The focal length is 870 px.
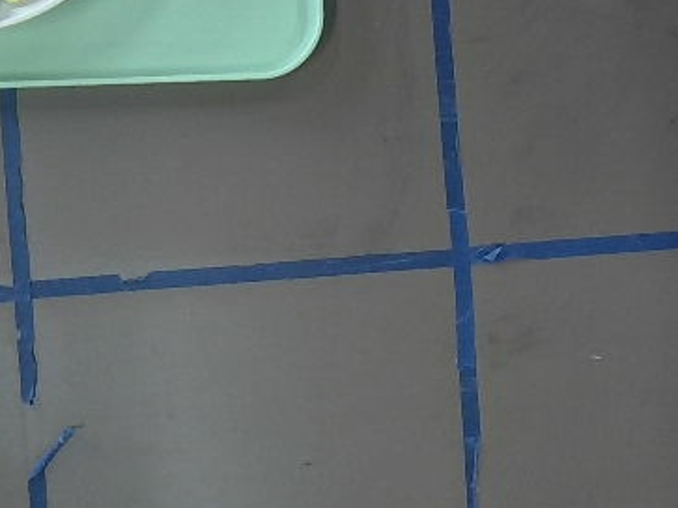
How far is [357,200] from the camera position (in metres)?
0.483

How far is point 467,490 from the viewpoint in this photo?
0.489 m

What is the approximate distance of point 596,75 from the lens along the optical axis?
0.479 metres

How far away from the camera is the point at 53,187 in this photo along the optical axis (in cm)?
48.4

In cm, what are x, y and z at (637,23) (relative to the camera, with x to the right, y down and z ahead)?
(16.7, -12.9, 47.8)

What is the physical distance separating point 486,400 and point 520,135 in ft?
0.492

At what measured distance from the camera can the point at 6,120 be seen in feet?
1.585

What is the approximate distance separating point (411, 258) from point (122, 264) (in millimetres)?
161

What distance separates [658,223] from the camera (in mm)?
482

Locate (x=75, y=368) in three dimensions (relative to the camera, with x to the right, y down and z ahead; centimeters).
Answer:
(-14.7, 6.4, 48.8)

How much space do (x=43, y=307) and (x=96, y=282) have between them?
0.032 meters

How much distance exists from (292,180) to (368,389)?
125 millimetres

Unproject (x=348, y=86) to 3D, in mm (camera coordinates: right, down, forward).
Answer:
(5, -93, 481)

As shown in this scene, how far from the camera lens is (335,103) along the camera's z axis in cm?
48.1

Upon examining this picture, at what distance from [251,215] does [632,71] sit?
0.228 metres

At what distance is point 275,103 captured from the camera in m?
0.482

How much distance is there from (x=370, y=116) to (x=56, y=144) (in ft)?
0.573

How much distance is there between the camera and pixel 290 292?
0.486 metres
